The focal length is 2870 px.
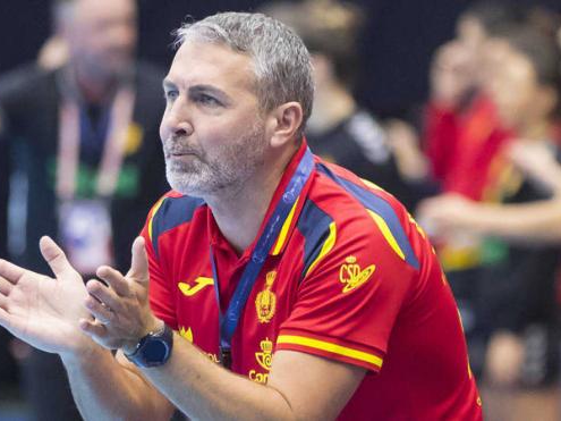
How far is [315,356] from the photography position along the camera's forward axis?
5.75 metres

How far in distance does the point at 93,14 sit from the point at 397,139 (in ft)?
18.5

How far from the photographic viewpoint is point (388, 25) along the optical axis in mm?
17394

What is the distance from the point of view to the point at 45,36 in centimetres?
1671

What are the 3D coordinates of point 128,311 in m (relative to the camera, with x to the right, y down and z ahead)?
(-0.29, 0.19, 5.42)

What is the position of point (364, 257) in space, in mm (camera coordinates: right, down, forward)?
(169, 94, 5798)

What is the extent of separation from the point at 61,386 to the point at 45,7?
6336 mm

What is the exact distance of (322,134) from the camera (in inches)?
436

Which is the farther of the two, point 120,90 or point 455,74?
point 455,74

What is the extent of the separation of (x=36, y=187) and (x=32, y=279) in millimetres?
5052

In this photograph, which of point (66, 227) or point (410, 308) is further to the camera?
point (66, 227)

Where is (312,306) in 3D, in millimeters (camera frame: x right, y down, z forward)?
(64, 196, 5832)

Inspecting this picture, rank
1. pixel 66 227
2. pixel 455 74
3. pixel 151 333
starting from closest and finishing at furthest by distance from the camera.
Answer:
1. pixel 151 333
2. pixel 66 227
3. pixel 455 74

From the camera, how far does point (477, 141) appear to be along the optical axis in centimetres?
1354

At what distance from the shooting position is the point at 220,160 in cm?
605

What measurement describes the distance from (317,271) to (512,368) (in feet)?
20.7

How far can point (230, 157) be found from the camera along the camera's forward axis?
6.06m

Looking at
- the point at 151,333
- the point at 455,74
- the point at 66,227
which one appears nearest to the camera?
the point at 151,333

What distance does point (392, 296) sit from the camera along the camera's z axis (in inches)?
230

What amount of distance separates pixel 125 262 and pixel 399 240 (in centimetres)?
498

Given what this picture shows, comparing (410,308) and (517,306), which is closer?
(410,308)

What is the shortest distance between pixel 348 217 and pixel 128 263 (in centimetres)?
501

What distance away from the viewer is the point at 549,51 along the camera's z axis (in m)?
12.3
